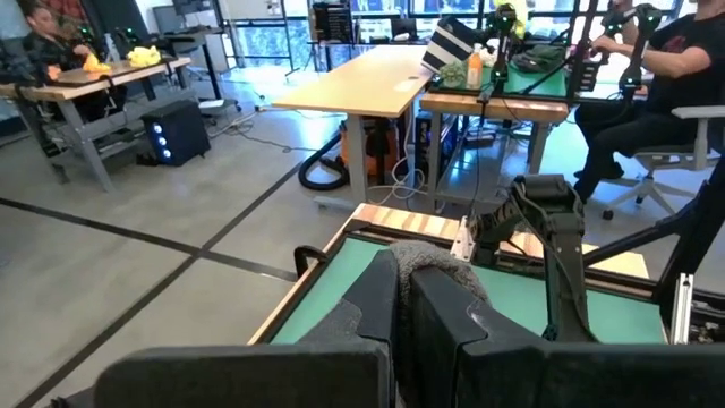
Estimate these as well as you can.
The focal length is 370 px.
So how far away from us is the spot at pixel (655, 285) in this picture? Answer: about 82.5 centimetres
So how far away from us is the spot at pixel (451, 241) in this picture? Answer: about 106.2 centimetres
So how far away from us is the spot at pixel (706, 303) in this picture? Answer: about 77.5 centimetres
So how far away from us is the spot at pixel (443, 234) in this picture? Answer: about 109.9 centimetres
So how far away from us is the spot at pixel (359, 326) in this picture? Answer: about 6.4 centimetres
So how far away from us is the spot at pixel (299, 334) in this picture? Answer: about 81.9 centimetres
